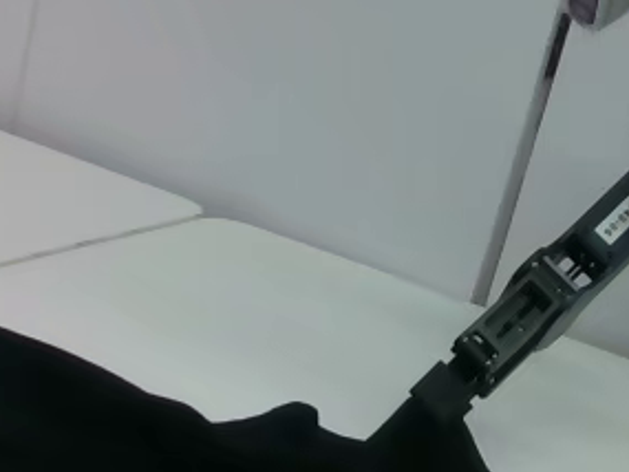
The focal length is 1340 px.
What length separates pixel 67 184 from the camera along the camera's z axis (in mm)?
924

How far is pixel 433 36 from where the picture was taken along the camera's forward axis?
0.897m

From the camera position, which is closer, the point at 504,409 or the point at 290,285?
the point at 504,409

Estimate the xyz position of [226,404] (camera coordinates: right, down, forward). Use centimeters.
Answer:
(-4.1, 7.8, 61.9)

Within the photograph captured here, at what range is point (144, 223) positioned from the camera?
878 millimetres

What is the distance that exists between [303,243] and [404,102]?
0.409 feet

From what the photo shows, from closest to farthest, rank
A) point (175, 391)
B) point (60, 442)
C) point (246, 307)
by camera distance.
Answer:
point (60, 442) < point (175, 391) < point (246, 307)

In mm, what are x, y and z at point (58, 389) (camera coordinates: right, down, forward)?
(-109, 66, 577)

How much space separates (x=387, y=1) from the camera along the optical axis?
905mm

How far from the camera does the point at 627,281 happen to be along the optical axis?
34.42 inches

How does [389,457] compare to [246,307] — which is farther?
[246,307]

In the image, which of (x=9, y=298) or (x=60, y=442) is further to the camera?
(x=9, y=298)

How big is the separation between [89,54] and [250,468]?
534 mm

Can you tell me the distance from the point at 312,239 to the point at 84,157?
0.610 feet

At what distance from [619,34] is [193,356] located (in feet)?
1.197

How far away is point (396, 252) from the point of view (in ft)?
3.047

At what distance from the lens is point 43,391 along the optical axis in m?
0.572

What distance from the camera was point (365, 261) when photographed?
0.937 meters

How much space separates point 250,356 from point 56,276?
0.392 ft

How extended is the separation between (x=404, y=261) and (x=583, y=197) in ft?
0.433

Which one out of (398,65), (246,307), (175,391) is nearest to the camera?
(175,391)

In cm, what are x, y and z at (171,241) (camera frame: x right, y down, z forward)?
(-9.1, 0.4, 85.9)

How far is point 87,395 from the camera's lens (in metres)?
0.577
